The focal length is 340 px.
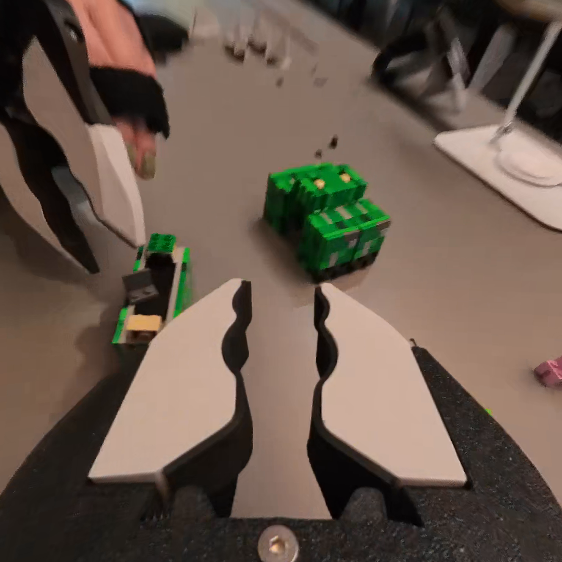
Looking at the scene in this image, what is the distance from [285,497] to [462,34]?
106.64 inches

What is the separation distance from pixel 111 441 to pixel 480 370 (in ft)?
0.869

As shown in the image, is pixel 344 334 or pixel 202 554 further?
pixel 344 334

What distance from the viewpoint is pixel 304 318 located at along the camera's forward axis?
0.269 m

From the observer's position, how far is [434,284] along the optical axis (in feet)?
1.020

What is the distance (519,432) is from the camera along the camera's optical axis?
22.0 centimetres

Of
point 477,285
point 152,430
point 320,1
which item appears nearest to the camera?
point 152,430

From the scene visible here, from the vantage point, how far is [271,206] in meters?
0.324

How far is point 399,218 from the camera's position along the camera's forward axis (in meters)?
0.375

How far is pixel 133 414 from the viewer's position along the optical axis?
0.233 feet

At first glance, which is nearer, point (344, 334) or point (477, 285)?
point (344, 334)

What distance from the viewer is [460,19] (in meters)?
2.051

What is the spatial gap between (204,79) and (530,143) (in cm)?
50.4

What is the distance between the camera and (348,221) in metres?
0.281

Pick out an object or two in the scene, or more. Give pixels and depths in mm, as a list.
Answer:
- assembly [161,283]: 214 mm

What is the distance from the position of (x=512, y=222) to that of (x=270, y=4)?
3.379 ft

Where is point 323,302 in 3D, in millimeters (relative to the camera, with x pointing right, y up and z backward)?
(14, -8, -114)

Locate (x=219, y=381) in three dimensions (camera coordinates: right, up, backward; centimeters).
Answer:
(-1.5, -2.5, -8.0)
